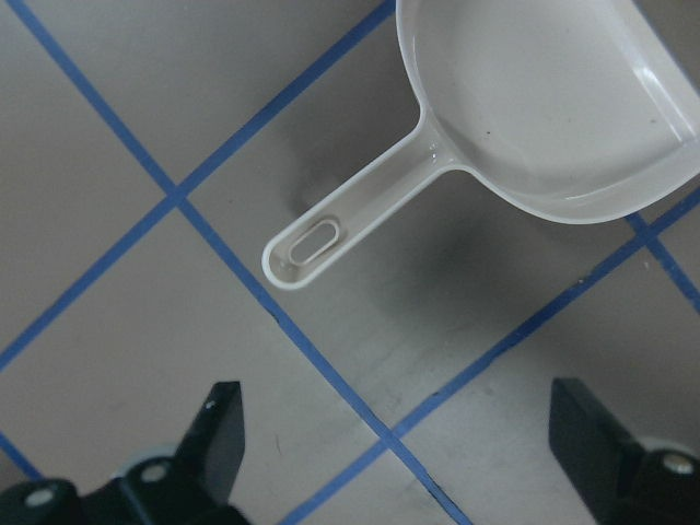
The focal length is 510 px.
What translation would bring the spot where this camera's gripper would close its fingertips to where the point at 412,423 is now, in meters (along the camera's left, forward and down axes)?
(-0.032, 0.254, 0.093)

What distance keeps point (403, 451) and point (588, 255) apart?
0.21 meters

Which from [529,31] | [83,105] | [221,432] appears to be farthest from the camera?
[83,105]

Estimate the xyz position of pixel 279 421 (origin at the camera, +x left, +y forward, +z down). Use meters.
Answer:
(0.065, 0.419, 0.132)

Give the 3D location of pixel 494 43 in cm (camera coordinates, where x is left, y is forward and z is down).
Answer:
(-9.7, 36.6, -15.6)

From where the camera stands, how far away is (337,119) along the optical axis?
38.4 centimetres

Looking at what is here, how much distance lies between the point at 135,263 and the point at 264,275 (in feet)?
0.34

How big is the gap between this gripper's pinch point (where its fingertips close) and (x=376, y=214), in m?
0.22

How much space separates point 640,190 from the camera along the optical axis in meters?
0.37

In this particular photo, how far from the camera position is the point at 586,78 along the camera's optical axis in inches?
14.46

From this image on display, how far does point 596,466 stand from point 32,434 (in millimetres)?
470

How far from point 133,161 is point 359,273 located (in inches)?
7.70

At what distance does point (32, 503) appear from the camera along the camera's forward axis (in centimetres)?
8.7

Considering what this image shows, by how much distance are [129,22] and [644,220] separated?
0.41m

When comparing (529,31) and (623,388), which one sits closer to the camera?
(529,31)

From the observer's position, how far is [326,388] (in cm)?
41.3

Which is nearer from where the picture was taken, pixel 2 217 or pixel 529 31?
pixel 529 31

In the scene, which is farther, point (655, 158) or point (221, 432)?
point (655, 158)

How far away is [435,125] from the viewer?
37.3cm

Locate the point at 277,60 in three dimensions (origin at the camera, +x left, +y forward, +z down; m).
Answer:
(0.061, 0.381, -0.149)

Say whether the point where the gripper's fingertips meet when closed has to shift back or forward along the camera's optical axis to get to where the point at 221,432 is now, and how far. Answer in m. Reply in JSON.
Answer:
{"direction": "back", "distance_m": 0.038}

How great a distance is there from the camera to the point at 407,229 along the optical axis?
0.39 m

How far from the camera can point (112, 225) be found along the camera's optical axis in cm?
40.5

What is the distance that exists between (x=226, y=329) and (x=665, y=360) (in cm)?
34.4

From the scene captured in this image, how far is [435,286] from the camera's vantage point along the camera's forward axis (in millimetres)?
397

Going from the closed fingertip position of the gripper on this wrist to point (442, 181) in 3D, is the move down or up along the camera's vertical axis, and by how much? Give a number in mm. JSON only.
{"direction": "up", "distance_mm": 99}

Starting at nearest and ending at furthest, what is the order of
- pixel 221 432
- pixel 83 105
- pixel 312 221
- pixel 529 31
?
pixel 221 432 → pixel 312 221 → pixel 529 31 → pixel 83 105
